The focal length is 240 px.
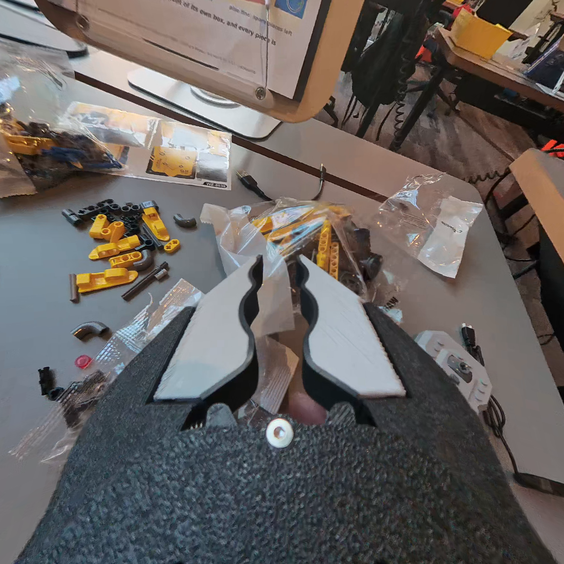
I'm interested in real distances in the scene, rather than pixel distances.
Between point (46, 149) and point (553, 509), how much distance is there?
0.501 meters

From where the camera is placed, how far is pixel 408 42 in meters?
1.113

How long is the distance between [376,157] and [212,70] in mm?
292

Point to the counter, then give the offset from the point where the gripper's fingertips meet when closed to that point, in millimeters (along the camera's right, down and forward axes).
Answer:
[36, 305], offset (-174, 30, 15)

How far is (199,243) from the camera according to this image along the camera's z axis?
9.04 inches

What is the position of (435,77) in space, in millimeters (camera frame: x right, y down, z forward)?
(874, -1162, 1348)

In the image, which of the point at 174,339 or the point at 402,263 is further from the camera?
the point at 402,263

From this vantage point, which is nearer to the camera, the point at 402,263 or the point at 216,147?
the point at 402,263

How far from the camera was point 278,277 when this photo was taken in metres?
0.166

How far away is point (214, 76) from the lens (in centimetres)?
25.7

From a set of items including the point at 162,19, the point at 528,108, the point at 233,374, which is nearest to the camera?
the point at 233,374

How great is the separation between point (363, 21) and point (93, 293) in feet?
7.438

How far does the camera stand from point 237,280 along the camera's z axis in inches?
4.32

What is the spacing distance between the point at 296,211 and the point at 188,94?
0.307 m

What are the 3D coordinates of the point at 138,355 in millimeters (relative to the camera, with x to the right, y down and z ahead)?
(-44, 23, 73)

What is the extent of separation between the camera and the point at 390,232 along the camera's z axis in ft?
1.005

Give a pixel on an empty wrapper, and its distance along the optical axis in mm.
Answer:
(433, 220), 308 mm

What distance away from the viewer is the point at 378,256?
0.221 m

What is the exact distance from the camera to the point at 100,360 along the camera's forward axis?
16.0 centimetres
